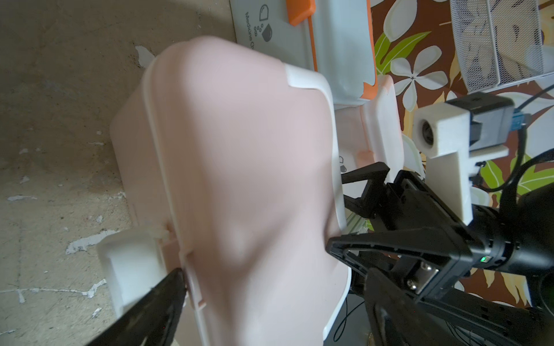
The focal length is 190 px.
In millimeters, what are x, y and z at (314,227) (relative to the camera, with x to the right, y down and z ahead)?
(30, 40, 149)

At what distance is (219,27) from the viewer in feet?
0.902

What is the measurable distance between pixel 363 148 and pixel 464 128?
0.232 m

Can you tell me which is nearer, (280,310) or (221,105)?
(221,105)

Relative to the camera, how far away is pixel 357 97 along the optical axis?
0.252m

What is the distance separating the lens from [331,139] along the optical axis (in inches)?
6.66

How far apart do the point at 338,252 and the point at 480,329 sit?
0.377 meters

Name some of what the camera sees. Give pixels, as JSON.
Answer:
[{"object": "white latch", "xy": [132, 263]}]

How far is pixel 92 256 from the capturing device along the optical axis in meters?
0.171

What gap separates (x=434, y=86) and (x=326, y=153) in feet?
1.818

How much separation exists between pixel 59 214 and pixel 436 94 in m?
0.735

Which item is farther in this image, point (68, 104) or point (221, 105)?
point (68, 104)

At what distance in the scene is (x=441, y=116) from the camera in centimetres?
13.4

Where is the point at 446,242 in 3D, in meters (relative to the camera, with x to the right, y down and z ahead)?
(0.115, 0.045, 0.131)

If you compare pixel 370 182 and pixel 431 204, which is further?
pixel 370 182

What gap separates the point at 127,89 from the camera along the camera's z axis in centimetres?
19.3

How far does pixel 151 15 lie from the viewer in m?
0.211

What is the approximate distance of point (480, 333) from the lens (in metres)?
0.321
